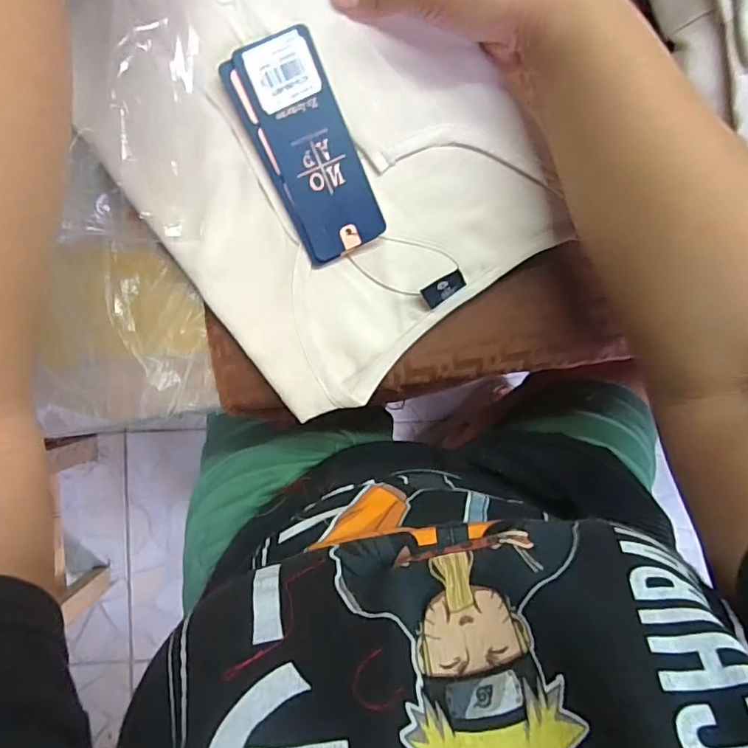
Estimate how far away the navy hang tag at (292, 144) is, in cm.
29.6
